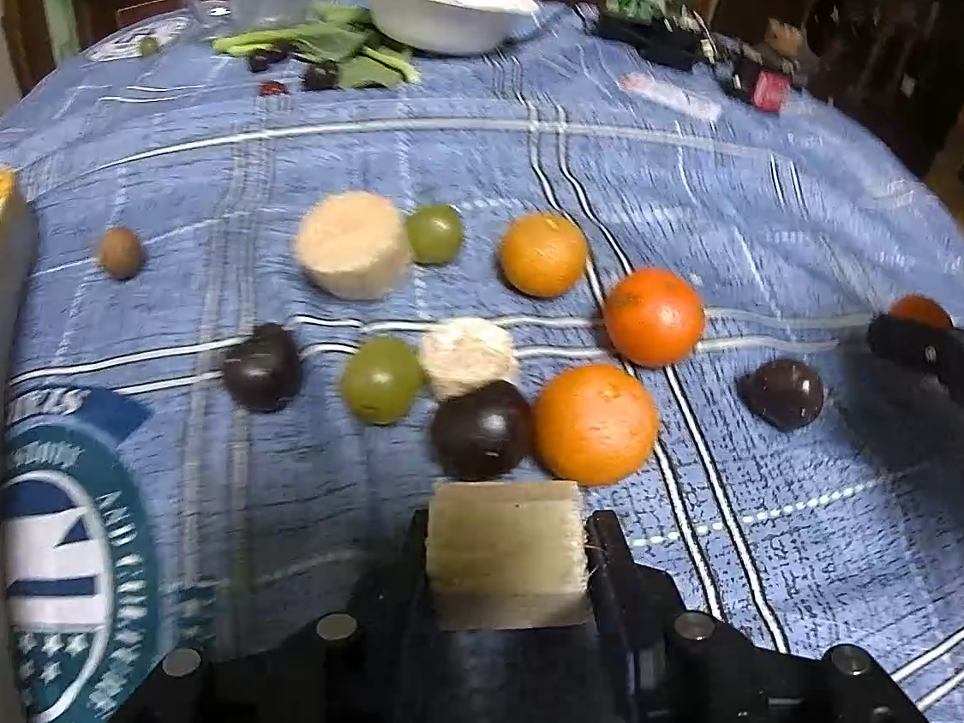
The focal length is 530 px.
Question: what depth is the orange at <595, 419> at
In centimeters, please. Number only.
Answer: 13.6

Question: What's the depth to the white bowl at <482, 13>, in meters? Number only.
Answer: 0.317

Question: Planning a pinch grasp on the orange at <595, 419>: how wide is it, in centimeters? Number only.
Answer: 3.5

